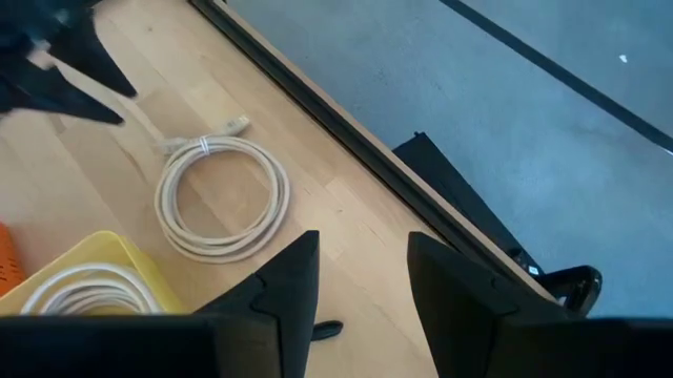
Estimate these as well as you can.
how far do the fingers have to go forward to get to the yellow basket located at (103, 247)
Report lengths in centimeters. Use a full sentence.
For the fingertips to be even with the yellow basket located at (103, 247), the arm must advance 17.1 centimeters.
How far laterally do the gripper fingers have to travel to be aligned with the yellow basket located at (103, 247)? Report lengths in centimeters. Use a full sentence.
I need to move sideways to line up with the yellow basket located at (103, 247), and the move is 22.0 centimeters to the left.
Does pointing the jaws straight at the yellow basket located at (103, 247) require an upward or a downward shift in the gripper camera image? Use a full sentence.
To point right at the yellow basket located at (103, 247), the image-frame shift for the gripper is down.
